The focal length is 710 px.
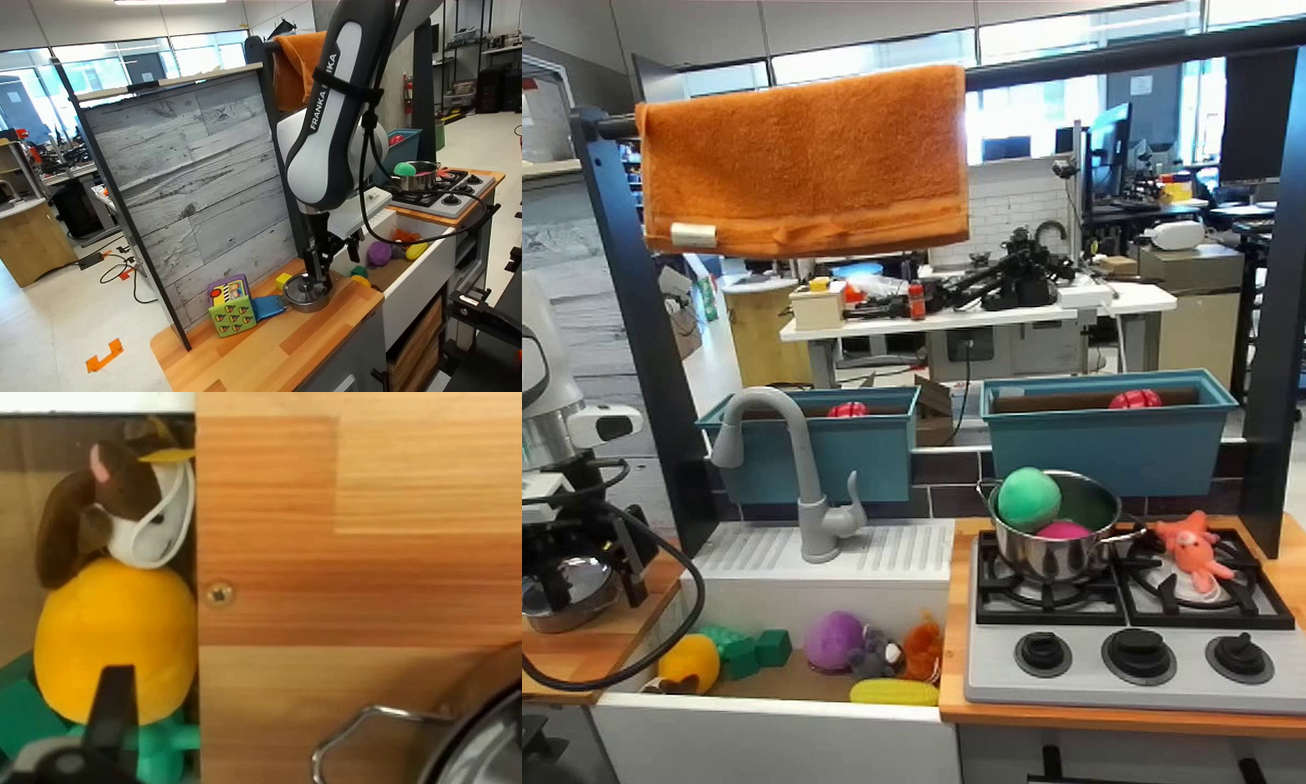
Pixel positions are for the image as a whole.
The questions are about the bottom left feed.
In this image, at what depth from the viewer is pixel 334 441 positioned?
0.617 ft

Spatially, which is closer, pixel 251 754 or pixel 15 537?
pixel 251 754

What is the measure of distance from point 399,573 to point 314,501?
0.030 m

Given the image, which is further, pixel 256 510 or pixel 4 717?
pixel 4 717

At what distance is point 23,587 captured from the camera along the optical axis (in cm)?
29.7

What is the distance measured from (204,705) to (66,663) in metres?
0.062

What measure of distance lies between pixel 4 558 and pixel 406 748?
0.602ft

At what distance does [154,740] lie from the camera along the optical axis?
27.5 cm

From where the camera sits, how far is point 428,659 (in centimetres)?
19.9

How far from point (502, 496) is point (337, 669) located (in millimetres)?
63

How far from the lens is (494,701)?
6.82 inches

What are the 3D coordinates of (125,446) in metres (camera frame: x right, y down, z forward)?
(-0.046, -0.048, 0.238)

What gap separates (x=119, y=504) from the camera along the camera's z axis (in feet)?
0.766

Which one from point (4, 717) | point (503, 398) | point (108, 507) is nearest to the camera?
point (503, 398)

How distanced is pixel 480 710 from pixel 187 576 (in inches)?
4.77

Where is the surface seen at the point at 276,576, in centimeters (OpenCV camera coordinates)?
(0.4, -0.3, 19.5)

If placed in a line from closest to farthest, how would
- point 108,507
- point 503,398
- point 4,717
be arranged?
1. point 503,398
2. point 108,507
3. point 4,717

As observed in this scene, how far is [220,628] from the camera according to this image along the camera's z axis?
0.649 ft

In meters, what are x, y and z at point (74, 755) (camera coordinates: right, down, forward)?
(-0.030, 0.027, 0.111)

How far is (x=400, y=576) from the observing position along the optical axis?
0.194 metres

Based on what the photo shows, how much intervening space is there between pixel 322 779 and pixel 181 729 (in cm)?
8.6

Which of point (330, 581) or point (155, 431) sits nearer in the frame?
point (330, 581)

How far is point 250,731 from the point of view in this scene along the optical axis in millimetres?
204
